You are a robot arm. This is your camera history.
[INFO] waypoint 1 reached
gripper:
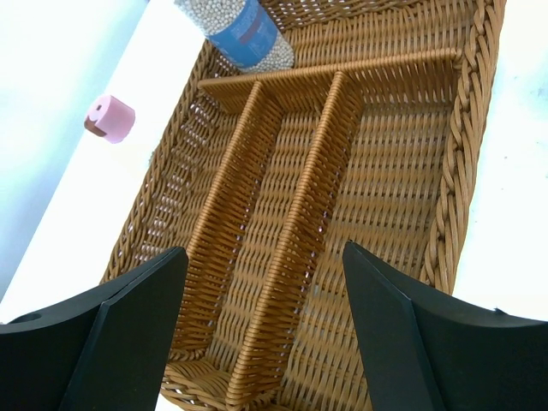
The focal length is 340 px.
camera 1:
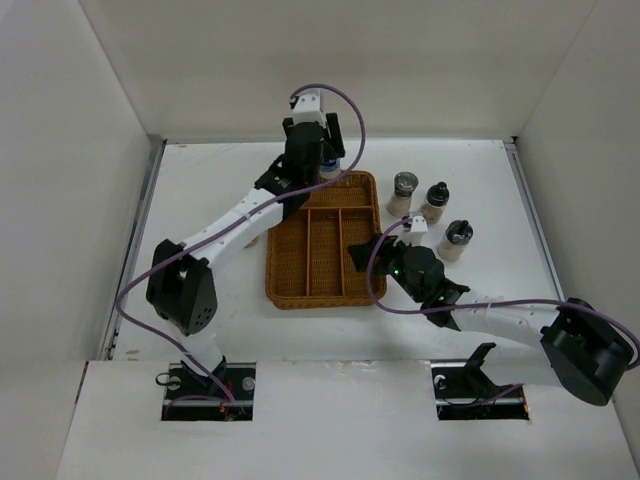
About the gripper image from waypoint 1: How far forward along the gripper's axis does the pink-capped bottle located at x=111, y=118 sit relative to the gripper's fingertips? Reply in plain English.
Projected onto the approach axis, the distance from the fingertips to the pink-capped bottle located at x=111, y=118 comes to 0.227 metres.

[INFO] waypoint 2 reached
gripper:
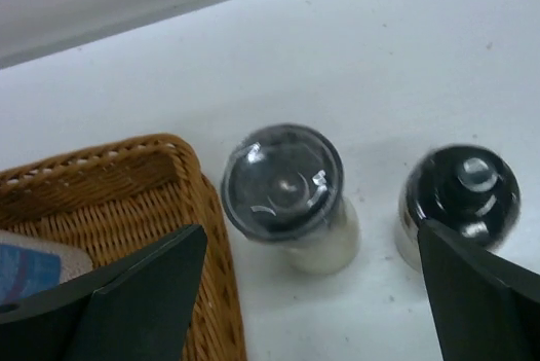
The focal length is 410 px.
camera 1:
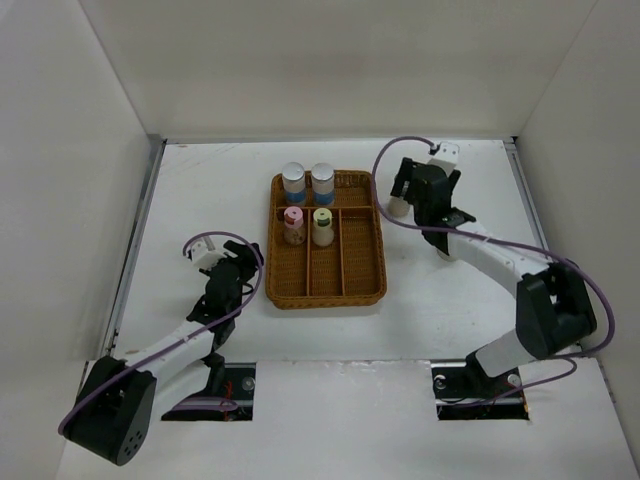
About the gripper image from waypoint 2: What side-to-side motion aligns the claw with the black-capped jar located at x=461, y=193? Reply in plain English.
Measured sideways from the fingers, the position of the black-capped jar located at x=461, y=193 is 0.068 metres right.

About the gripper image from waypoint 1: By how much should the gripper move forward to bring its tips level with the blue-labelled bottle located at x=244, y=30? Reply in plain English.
The approach-axis offset between the TCP and the blue-labelled bottle located at x=244, y=30 is 0.244 metres.

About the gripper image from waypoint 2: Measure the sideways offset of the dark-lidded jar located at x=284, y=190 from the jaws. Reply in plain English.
The side-to-side move that centers the gripper on the dark-lidded jar located at x=284, y=190 is 0.014 metres left.

